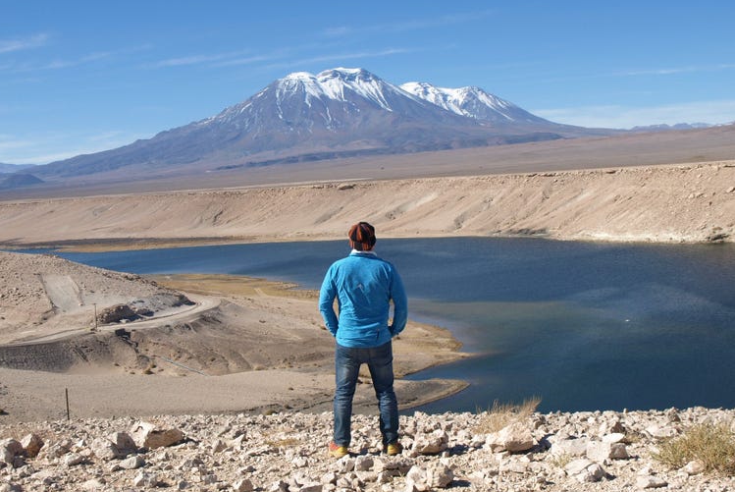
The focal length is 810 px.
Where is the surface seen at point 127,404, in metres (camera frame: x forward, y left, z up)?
(16.26, 4.80, -3.15)

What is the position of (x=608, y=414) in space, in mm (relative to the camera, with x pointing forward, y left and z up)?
(9382, -2780, -1944)

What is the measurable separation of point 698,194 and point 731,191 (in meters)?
1.80

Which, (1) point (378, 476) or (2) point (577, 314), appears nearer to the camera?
(1) point (378, 476)

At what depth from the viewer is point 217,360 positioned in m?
21.5

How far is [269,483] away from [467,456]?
1.52 m

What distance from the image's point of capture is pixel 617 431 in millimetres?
6913

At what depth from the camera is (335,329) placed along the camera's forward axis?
659 cm

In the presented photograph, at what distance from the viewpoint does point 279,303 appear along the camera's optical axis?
2987 centimetres

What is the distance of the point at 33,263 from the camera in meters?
27.0

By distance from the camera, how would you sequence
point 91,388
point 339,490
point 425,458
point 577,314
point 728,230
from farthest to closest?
1. point 728,230
2. point 577,314
3. point 91,388
4. point 425,458
5. point 339,490

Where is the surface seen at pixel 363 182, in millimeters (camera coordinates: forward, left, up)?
(74944, 360, 5867)

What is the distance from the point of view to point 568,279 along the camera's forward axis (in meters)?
32.4

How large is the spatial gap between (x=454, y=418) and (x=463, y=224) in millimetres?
46849

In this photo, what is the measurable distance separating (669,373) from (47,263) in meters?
19.7

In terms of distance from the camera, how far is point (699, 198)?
4595 cm

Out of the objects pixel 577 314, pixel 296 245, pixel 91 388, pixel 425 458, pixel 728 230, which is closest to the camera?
pixel 425 458

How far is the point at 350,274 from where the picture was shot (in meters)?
6.47

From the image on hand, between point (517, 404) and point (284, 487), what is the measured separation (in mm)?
10775

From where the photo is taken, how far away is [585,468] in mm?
5448

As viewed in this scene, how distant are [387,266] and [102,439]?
291 centimetres

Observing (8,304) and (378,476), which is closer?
(378,476)
